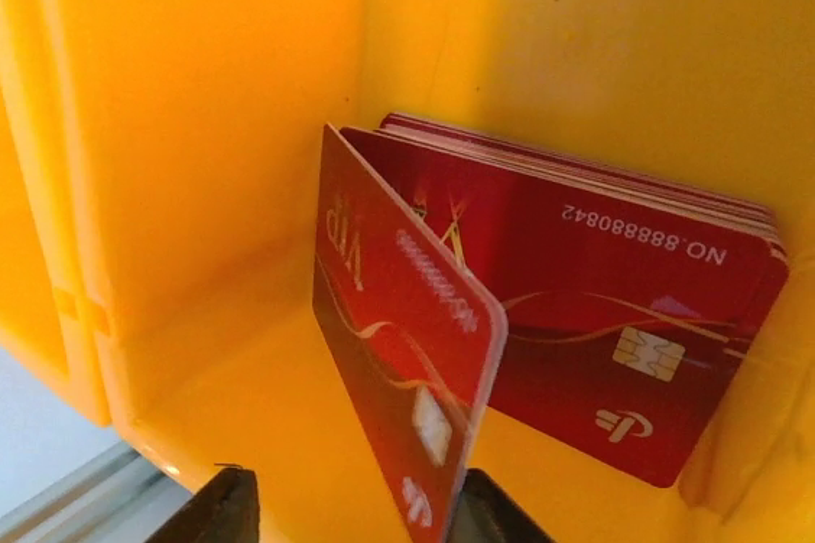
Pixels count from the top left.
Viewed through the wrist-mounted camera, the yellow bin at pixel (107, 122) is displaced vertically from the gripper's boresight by 58 millimetres up.
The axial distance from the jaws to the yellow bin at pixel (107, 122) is 25 millimetres.
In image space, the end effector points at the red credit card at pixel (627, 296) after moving up.
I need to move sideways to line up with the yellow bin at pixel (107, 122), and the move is 41 millimetres to the left.
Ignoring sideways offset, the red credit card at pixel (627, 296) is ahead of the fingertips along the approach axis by 23 millimetres.
